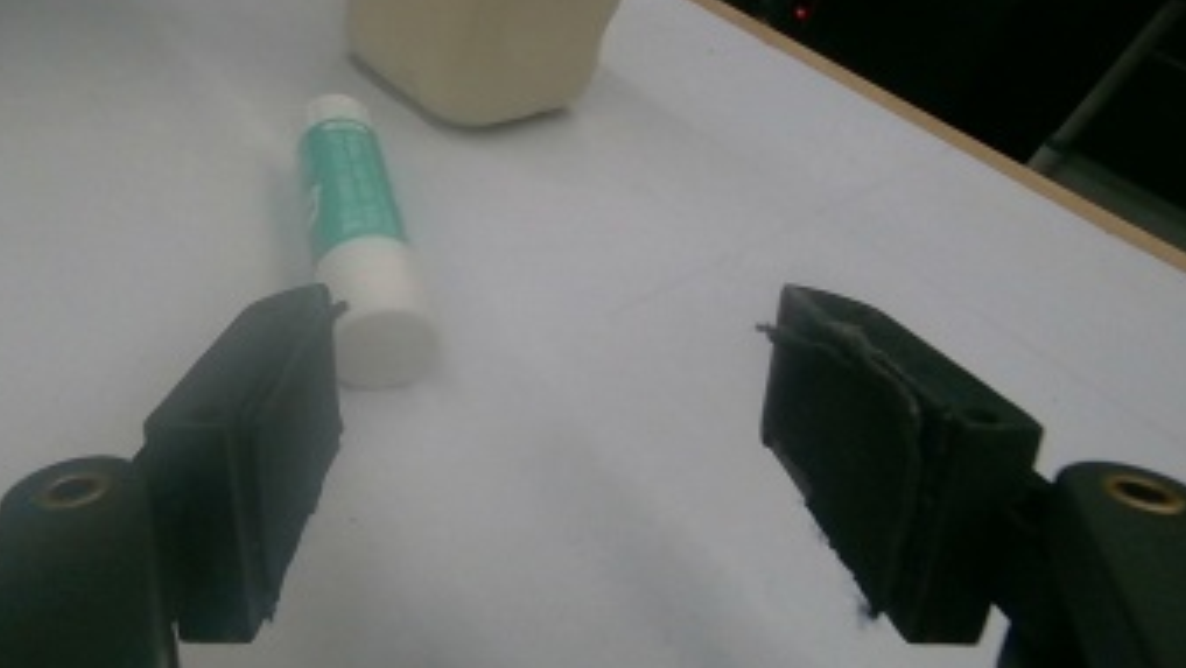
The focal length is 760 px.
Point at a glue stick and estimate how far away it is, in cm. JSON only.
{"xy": [362, 253], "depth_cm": 17.1}
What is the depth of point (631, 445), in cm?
18.2
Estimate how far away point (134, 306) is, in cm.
17.8
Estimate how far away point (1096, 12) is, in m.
1.282
